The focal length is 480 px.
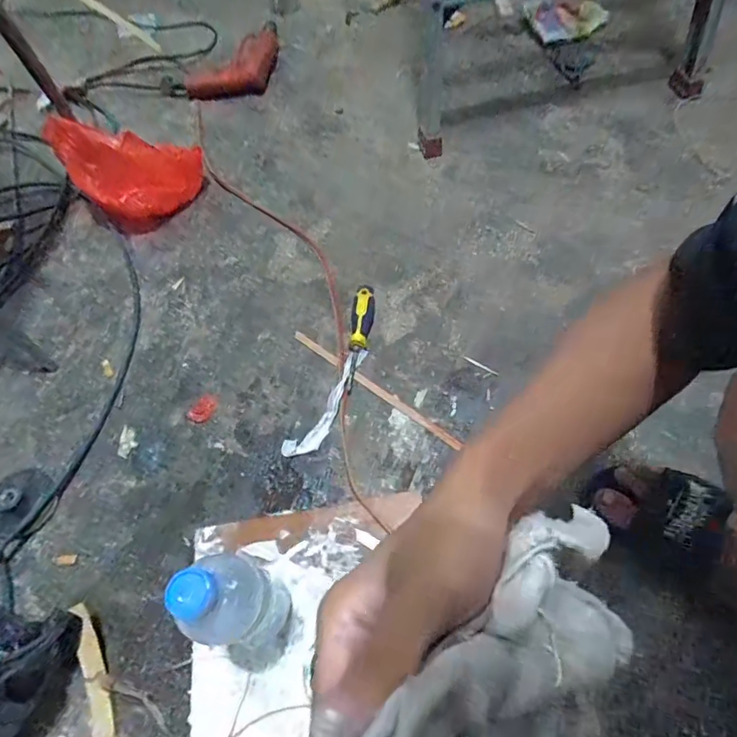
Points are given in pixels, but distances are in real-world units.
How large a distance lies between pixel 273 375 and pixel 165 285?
262 mm

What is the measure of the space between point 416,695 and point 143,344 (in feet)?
2.240

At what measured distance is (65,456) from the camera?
25.04 inches

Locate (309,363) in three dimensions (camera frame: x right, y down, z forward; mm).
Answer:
(-83, -7, 684)

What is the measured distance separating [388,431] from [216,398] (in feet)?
0.801

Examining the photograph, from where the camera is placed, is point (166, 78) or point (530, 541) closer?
point (530, 541)

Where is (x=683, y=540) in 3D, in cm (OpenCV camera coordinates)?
(32.7, 17.9, 50.1)

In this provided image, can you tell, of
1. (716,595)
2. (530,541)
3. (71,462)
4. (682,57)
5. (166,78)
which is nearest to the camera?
(530,541)

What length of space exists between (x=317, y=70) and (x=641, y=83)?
2.262 ft

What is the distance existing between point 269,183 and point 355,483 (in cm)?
58.8

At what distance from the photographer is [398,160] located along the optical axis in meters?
0.843

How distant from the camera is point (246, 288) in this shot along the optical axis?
0.765 metres

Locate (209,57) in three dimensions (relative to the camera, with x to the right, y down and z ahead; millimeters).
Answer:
(-341, -667, 1038)

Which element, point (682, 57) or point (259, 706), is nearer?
point (259, 706)

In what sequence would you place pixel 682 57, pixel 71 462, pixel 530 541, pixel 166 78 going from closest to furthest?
pixel 530 541 → pixel 71 462 → pixel 166 78 → pixel 682 57

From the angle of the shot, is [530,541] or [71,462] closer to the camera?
[530,541]

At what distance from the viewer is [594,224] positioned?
0.797 meters

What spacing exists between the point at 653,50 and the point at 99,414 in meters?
1.572

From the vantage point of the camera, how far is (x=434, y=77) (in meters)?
1.032

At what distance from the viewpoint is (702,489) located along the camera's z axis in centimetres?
51.8

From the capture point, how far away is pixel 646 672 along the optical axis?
1.594ft

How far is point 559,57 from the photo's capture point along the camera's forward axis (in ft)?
3.461

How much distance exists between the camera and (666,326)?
31.6cm
